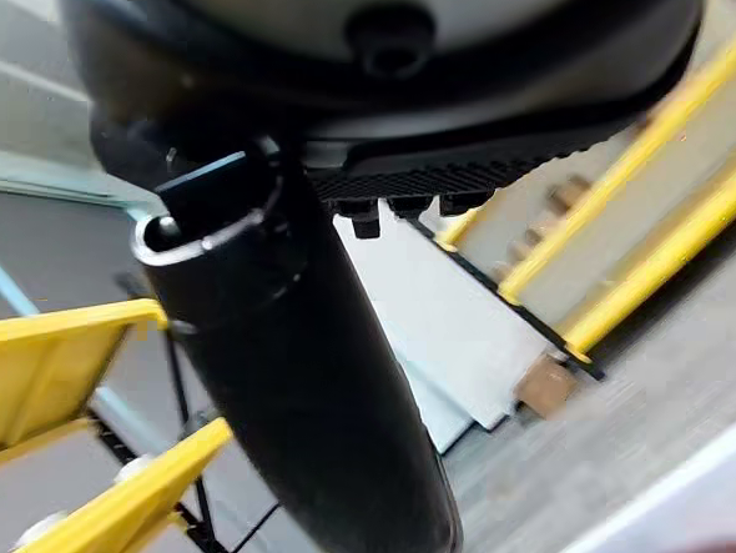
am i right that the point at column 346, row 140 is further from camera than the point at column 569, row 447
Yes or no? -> no
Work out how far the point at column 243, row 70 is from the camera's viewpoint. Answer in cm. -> 5.0 centimetres
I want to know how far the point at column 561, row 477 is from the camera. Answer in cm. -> 123.7 centimetres
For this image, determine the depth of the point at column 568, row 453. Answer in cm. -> 130.1 centimetres
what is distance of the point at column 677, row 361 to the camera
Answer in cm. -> 119.3 centimetres
